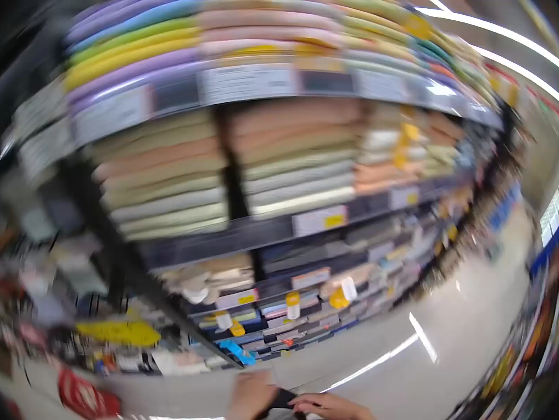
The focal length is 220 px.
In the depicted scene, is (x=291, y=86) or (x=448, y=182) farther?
(x=448, y=182)

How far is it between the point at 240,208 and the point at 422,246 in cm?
77.7

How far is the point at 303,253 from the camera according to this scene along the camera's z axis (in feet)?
1.42

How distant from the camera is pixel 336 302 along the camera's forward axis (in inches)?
25.18

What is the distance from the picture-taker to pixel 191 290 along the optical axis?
0.40m

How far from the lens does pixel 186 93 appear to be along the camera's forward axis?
0.17 m

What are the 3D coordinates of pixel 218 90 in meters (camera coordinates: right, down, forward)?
(-0.059, -0.117, 0.181)

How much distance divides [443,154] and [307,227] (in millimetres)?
411

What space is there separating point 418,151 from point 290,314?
574mm

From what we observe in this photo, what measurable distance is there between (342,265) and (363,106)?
14.99 inches

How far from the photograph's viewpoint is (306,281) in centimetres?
50.1

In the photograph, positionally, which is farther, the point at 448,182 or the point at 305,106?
the point at 448,182

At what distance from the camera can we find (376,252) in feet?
1.83

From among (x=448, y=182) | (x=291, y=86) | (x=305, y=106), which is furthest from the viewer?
(x=448, y=182)

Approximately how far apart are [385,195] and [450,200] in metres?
0.45

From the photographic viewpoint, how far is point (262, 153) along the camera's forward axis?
286 mm

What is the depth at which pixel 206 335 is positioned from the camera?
1.810ft

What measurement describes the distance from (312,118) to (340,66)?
0.09 metres

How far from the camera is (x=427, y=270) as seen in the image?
3.242ft

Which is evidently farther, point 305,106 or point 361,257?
point 361,257

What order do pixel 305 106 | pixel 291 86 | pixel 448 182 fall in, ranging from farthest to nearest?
pixel 448 182
pixel 305 106
pixel 291 86

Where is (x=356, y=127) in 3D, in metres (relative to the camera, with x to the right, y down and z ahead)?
(0.119, -0.127, 0.300)

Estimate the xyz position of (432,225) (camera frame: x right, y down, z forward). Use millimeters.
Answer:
(555, 53, 638)
